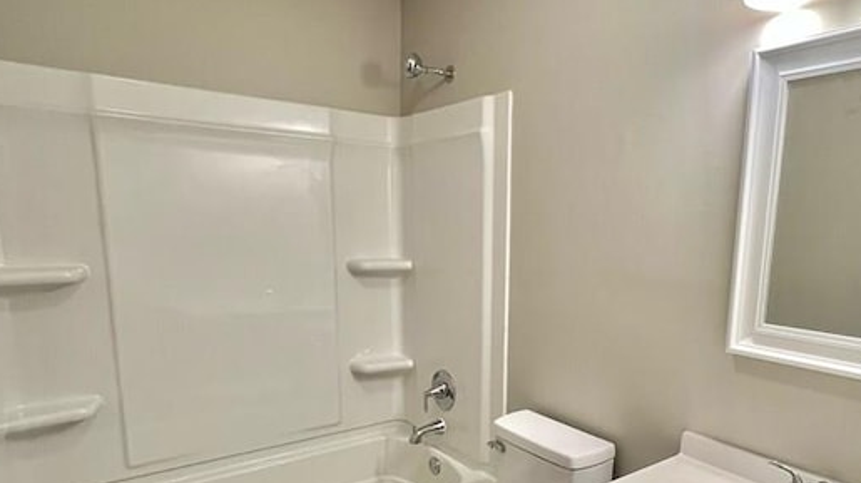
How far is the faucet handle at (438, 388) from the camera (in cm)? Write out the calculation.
Opposite edges: (441, 369), (441, 412)
Real size ≈ 18.3 cm
Size in the image = 412 - 369 = 43 px
Focal length ≈ 580 px
Distance = focal length · real size / size in the image = 580 · 18.3 / 43 = 246.8 cm
